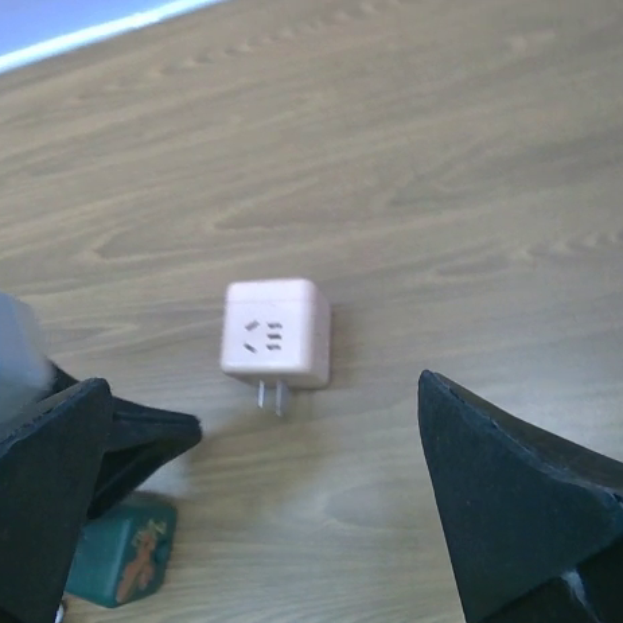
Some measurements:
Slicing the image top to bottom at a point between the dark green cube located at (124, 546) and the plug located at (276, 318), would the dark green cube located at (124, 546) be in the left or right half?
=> Left
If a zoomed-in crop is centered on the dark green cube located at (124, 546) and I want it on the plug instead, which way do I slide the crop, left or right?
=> Right
